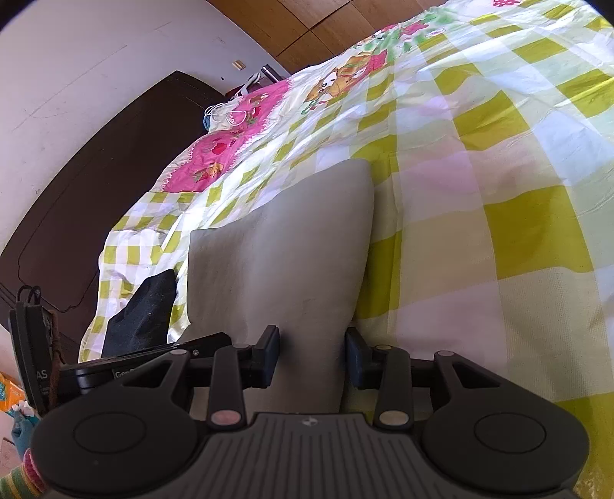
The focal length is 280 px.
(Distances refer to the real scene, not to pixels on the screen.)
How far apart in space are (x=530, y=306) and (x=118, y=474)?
0.473 ft

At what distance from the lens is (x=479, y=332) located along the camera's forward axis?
0.347 feet

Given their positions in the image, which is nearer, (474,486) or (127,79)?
(474,486)

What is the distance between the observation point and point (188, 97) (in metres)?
1.26

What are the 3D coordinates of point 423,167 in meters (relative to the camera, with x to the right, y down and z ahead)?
(0.084, -0.074, 0.191)

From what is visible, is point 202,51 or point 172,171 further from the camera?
point 202,51

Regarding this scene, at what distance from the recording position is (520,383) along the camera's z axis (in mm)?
81

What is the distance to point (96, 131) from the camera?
960 mm

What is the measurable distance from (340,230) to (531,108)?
0.18 meters

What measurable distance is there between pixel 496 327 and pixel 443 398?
0.182 ft

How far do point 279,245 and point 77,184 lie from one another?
1.15 m

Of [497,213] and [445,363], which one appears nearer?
[445,363]

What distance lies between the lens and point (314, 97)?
0.66 m

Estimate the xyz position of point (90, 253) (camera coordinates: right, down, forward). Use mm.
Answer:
(-798, -51, 824)

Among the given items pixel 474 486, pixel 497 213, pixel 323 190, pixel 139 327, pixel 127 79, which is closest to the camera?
pixel 474 486

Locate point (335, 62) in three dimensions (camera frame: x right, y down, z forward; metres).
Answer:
(0.092, -0.733, 0.832)

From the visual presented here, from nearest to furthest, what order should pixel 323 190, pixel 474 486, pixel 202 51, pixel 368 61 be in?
pixel 474 486
pixel 323 190
pixel 368 61
pixel 202 51

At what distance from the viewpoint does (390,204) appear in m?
0.19

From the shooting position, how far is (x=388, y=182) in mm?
207

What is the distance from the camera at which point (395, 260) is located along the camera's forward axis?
0.17 meters

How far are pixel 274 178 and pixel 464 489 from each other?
41.0 centimetres

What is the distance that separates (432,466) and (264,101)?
4.401 feet

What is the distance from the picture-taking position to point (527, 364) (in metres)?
0.08
